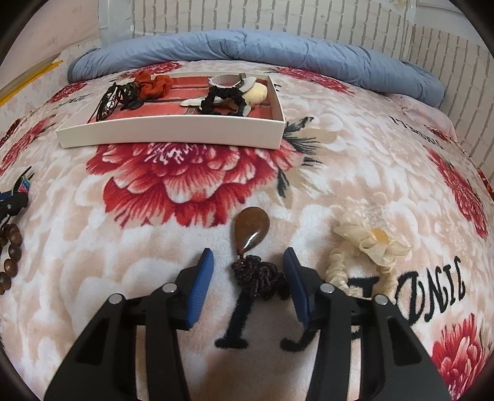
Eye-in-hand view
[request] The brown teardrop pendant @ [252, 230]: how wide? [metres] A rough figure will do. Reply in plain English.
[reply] For the brown teardrop pendant @ [252, 230], the width is 0.03 m.
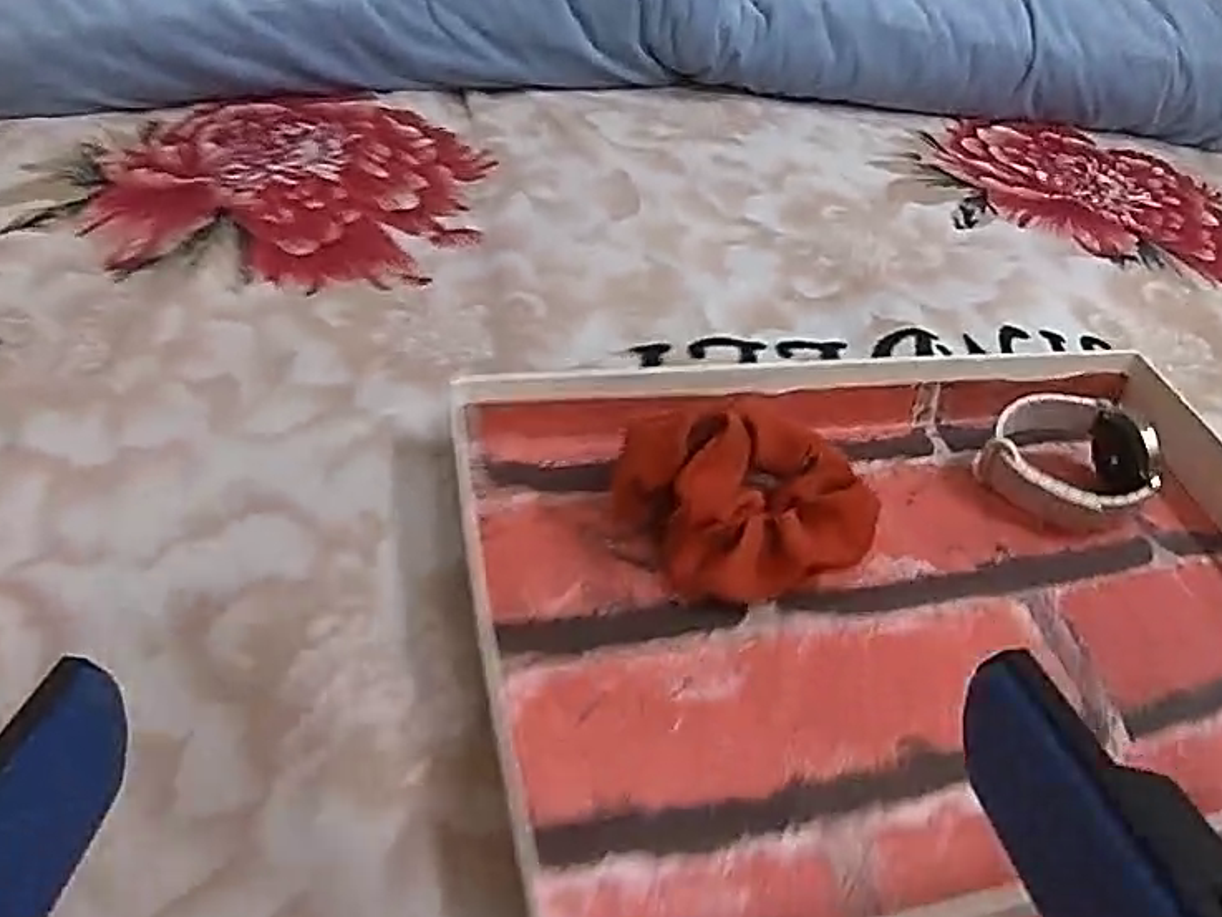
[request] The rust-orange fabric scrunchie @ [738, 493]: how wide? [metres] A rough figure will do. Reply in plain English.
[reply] For the rust-orange fabric scrunchie @ [738, 493], the width is 0.09 m.
